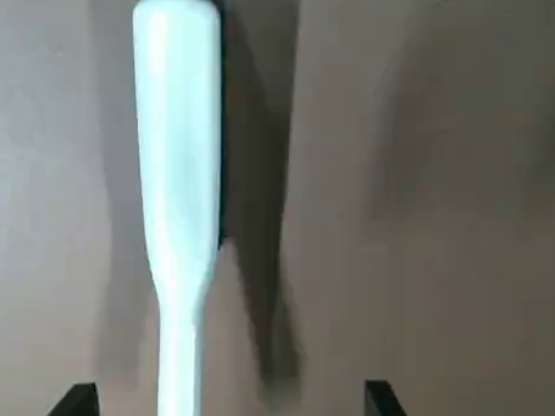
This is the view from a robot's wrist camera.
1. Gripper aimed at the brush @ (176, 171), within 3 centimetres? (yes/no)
no
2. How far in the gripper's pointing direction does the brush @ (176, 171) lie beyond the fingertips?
approximately 8.1 centimetres
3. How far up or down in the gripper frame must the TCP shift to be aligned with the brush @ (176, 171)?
7.1 centimetres up
